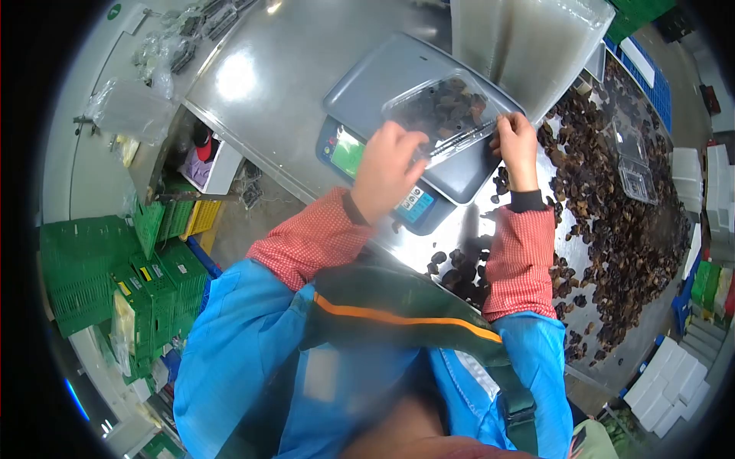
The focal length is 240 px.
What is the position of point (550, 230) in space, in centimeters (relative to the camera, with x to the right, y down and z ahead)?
(22.4, 0.3, 28.3)

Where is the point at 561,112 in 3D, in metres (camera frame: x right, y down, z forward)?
(0.447, -0.308, 0.451)

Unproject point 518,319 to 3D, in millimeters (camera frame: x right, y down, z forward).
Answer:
(175, 128, 280)

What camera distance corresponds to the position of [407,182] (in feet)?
1.05

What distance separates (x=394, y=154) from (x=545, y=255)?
10.11 inches

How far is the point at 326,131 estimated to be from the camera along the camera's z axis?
0.45 m

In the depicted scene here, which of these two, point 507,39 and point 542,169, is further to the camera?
point 542,169

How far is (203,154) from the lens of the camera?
33.68 inches

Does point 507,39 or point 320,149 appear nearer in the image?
point 507,39

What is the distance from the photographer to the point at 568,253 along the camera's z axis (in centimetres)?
49.4

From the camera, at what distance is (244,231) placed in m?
1.30

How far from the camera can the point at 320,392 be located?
13.3 centimetres

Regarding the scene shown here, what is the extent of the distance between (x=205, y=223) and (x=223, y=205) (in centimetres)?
18.6

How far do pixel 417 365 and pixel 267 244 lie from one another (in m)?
0.24

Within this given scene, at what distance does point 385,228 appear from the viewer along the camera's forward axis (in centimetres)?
53.8

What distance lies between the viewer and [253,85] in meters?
0.51

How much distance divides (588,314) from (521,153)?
23.13 inches

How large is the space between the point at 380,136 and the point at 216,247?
1.61 m

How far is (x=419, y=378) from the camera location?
172 mm

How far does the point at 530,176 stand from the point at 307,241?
323mm
